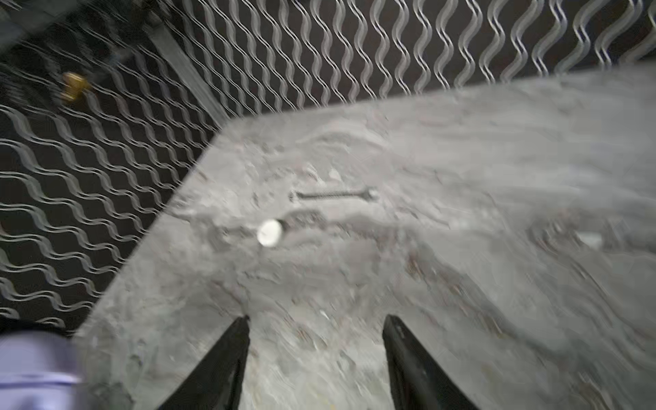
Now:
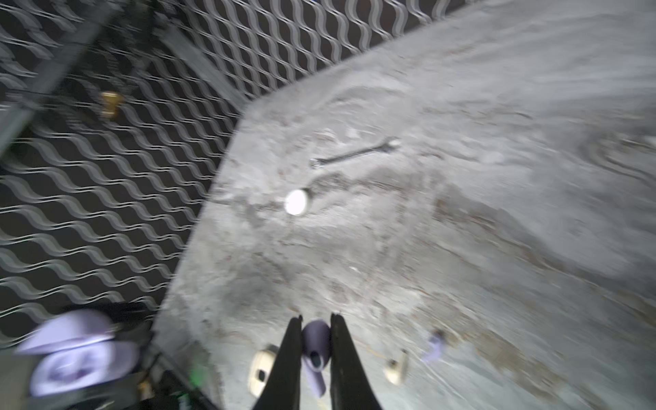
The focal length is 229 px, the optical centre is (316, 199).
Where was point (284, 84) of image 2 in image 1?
[269, 111]
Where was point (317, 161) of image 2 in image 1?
[295, 194]
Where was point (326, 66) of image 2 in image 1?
[314, 105]
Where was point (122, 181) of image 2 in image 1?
[62, 174]
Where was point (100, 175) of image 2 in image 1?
[35, 161]
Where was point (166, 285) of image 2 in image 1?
[90, 305]
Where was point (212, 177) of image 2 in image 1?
[174, 188]
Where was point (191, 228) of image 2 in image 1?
[137, 240]
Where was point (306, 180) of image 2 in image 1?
[282, 212]
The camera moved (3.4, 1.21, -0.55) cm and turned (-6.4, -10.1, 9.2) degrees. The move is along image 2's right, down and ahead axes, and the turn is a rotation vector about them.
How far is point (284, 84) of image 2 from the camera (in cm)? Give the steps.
Match in image 1: (269, 111)
Lens distortion: small, but non-square pixels can throw off triangulation
Depth ≈ 74.5 cm
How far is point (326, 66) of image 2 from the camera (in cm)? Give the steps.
Match in image 1: (314, 105)
Lens distortion: small, but non-square pixels can throw off triangulation
Depth ≈ 64.5 cm
